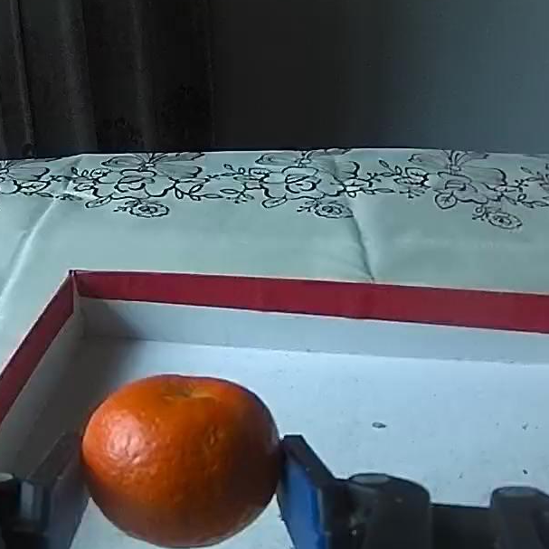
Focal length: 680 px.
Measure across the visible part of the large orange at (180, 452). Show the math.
Real size: about 3.6 cm
Edge pixels: (180, 375), (180, 547)
Size in pixels = 547 - 375 = 172 px
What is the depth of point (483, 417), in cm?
25.2
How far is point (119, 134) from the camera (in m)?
1.114
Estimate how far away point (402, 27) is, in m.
1.010
